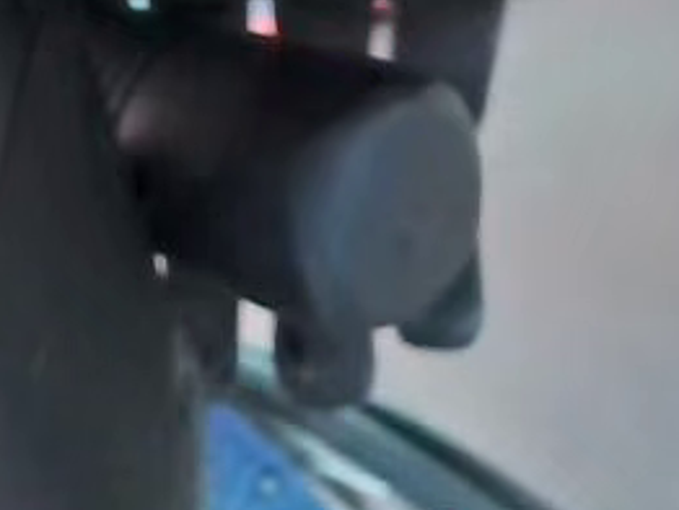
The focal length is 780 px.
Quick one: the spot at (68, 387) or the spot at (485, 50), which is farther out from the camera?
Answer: spot at (485, 50)
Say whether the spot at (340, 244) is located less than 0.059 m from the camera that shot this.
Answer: no
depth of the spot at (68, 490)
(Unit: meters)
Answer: 0.075
